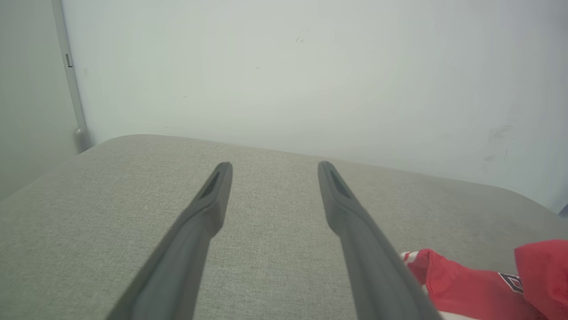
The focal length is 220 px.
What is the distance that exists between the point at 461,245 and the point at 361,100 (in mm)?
461

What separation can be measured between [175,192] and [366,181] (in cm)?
34.7

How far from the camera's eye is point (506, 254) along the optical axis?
30.8 cm

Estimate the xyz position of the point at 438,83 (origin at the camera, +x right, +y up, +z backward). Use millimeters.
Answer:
(467, 207, -644)

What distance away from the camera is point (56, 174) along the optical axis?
12.97 inches

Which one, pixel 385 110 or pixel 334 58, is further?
pixel 385 110

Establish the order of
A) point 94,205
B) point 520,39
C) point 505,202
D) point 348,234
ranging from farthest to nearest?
1. point 520,39
2. point 505,202
3. point 94,205
4. point 348,234

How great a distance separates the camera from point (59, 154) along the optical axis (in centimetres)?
62.5

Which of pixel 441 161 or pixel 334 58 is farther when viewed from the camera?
pixel 441 161

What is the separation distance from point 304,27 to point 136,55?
47.9 cm

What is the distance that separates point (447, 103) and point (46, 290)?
0.923 m

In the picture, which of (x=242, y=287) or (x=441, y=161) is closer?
(x=242, y=287)

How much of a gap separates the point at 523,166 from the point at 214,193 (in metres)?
1.165

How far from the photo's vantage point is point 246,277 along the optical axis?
0.732 feet

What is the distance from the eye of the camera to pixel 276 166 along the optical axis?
0.436 meters

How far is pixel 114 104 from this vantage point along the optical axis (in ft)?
2.222

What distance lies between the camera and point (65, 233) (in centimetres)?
23.3

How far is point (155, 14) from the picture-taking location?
0.565 meters

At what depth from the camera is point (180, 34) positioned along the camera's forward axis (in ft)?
1.924

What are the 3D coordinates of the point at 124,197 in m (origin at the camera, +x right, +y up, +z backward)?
(-0.218, -0.062, -0.295)

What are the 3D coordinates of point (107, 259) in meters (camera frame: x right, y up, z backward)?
(-0.180, -0.110, -0.216)

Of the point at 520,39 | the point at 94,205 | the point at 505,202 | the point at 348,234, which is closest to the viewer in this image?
the point at 348,234

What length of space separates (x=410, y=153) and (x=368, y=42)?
396 millimetres
